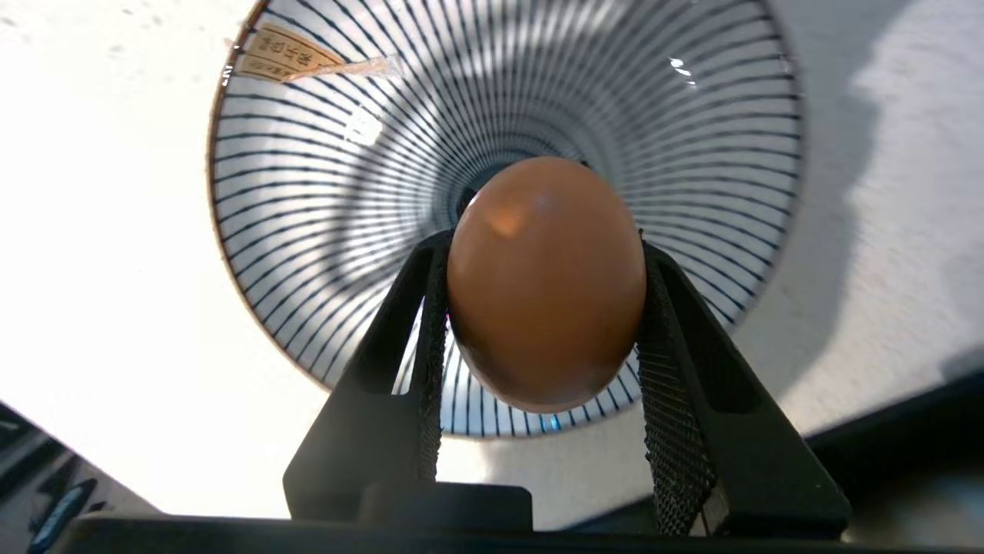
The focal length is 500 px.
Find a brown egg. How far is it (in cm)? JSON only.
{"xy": [544, 260], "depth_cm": 9.3}
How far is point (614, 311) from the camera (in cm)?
9.8
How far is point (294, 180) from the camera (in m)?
0.16
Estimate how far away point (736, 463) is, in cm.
6.9
